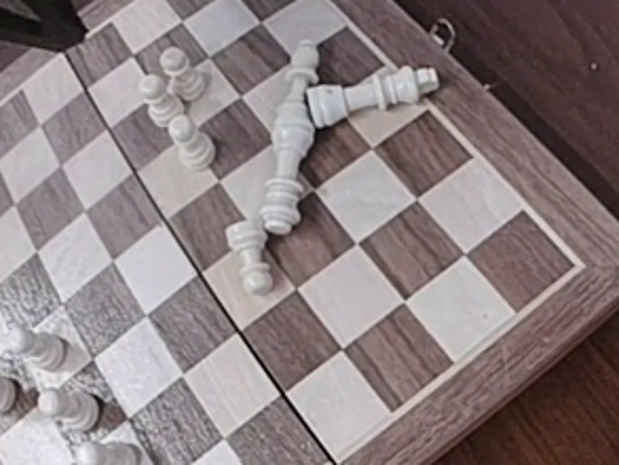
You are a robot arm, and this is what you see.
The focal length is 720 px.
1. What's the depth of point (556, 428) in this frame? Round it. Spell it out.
Ten inches.
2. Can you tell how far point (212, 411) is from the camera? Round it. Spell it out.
Eleven inches.
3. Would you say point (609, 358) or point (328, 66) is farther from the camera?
Point (328, 66).
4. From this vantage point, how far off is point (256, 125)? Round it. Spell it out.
Twelve inches.
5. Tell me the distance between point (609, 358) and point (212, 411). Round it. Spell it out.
Six inches.
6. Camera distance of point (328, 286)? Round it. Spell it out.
Eleven inches.
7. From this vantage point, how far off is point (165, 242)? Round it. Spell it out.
Twelve inches.
